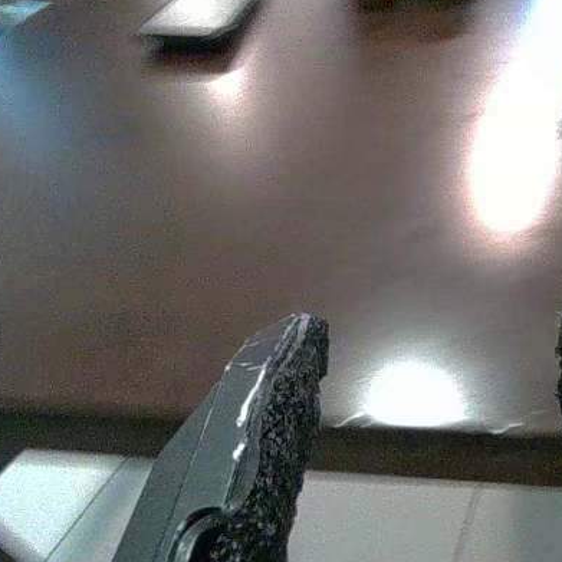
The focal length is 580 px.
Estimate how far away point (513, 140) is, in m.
0.32
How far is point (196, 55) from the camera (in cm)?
43.0
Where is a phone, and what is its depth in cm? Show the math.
Pixel: (203, 15)
Opposite edges: (145, 22), (254, 8)
Size in pixels = √((254 − 145)² + (22 − 8)²) = 110 px
Actual size ≈ 8.5 cm
Depth = focal length × actual size / size in pixels = 580 × 8.5 / 110 = 44.8 cm
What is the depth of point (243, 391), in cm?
8.2
